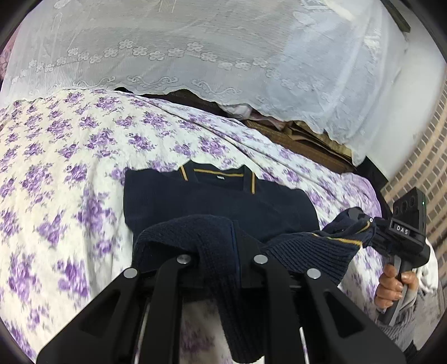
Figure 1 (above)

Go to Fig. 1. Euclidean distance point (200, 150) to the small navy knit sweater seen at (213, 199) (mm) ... 147
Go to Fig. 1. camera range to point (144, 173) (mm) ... 237
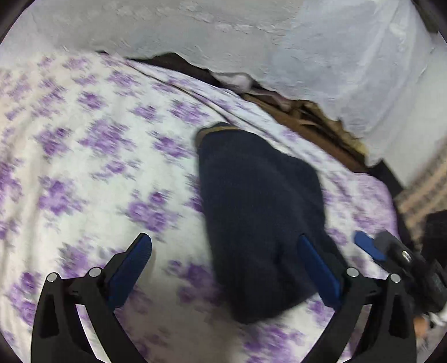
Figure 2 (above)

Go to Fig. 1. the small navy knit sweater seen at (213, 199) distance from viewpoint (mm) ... 272
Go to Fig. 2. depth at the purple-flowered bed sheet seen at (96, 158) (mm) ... 157
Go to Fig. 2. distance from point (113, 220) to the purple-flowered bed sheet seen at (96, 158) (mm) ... 79
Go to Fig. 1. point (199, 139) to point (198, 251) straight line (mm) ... 349
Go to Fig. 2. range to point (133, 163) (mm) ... 181
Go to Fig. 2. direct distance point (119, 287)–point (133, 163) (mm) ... 146
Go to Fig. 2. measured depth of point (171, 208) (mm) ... 169
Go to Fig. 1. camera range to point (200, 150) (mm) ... 377
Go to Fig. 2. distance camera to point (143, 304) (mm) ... 97
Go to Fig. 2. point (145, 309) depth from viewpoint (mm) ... 96
